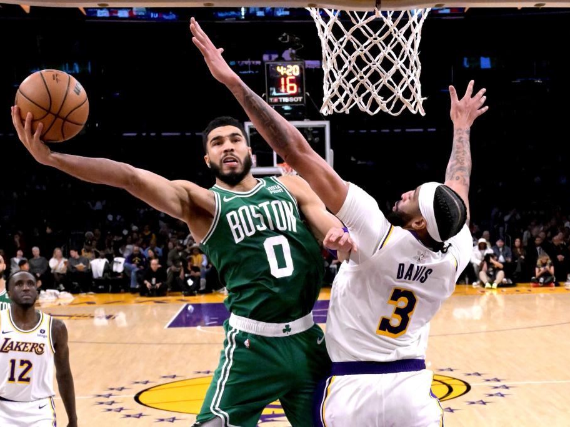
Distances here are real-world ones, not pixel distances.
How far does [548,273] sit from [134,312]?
28.4 ft

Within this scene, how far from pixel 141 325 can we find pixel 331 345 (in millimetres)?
8862

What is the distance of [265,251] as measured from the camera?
12.0 ft

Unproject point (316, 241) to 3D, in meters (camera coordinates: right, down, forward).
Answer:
(0.17, 0.15, 3.88)

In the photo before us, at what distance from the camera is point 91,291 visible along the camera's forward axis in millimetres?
16617

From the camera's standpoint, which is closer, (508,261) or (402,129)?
(508,261)

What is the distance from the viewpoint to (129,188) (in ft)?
11.1

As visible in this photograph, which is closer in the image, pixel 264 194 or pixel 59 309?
pixel 264 194

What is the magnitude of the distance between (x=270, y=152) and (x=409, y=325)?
10.2 meters

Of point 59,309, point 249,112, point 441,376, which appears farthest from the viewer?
point 59,309

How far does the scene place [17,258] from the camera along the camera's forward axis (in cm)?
1583

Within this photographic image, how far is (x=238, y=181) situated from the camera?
3.86 metres

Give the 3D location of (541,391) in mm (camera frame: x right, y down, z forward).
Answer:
(2522, 1748, 7257)

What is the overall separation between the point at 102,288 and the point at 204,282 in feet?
8.21

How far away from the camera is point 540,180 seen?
2219 cm

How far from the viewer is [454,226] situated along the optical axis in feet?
9.79

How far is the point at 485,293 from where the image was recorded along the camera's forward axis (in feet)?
48.3

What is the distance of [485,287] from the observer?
1567 centimetres

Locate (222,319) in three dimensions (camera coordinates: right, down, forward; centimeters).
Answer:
(-102, 174, 1216)

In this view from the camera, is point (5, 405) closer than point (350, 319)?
No

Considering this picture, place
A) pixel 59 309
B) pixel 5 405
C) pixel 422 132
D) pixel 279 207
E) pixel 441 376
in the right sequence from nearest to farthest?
1. pixel 279 207
2. pixel 5 405
3. pixel 441 376
4. pixel 59 309
5. pixel 422 132

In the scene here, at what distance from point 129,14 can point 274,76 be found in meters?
7.19

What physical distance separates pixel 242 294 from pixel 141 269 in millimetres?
12934
